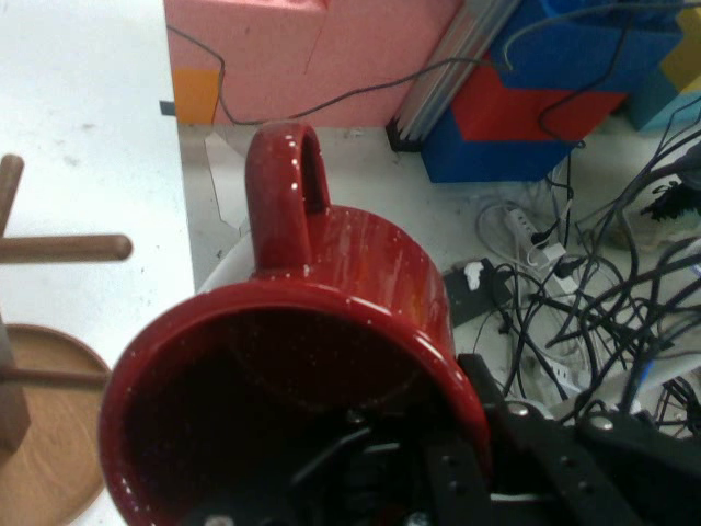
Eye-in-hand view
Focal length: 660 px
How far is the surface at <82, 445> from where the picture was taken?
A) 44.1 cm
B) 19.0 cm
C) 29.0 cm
A
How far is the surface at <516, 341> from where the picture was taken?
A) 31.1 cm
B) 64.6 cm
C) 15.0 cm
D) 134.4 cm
D
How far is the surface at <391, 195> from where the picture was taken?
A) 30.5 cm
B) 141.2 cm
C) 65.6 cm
B
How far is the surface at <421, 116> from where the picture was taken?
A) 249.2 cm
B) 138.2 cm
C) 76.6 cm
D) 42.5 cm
B
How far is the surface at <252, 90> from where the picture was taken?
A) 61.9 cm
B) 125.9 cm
B
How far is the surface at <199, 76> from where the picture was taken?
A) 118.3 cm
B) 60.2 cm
A
